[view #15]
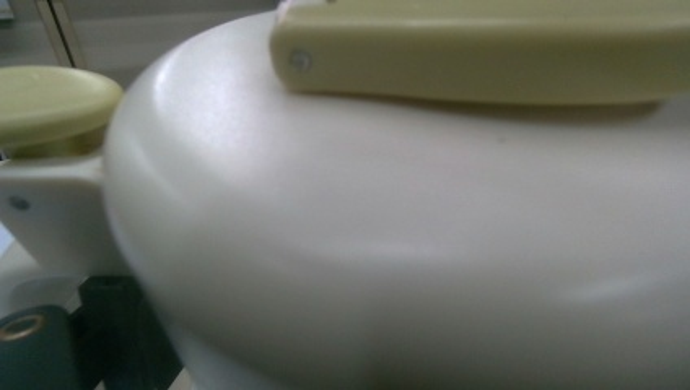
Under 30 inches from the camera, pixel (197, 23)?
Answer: No.
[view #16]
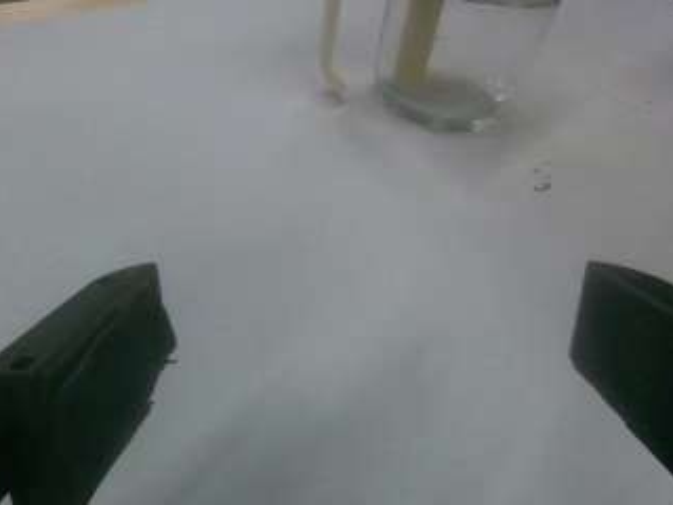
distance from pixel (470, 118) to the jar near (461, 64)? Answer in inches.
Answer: ~1.3 inches.
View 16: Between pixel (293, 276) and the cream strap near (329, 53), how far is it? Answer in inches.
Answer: ~6.9 inches.
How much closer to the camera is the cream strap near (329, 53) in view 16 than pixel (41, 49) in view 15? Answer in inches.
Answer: 29.6 inches.
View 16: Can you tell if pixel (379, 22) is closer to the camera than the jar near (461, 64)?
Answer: No.
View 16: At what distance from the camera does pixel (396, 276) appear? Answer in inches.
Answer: ~7.0 inches.
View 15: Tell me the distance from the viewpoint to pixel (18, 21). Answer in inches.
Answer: ~38.4 inches.
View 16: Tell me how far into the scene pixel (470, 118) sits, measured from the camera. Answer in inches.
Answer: ~10.1 inches.
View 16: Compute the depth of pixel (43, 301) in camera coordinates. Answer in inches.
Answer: ~5.9 inches.
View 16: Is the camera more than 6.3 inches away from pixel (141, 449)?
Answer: No.
